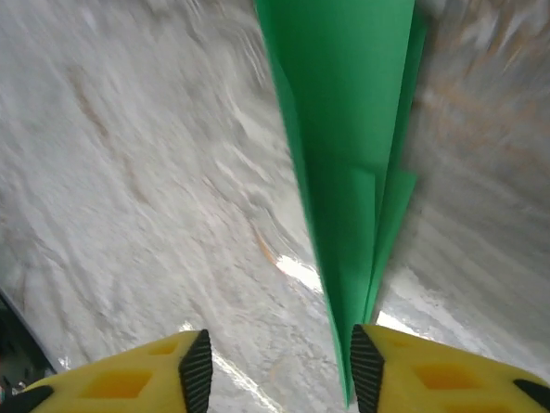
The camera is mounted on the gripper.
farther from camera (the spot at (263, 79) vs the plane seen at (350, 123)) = spot at (263, 79)
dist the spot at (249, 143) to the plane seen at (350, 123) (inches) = 1.9
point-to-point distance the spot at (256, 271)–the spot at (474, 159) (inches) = 3.8
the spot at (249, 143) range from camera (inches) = 6.3
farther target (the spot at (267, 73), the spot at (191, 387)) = spot at (267, 73)
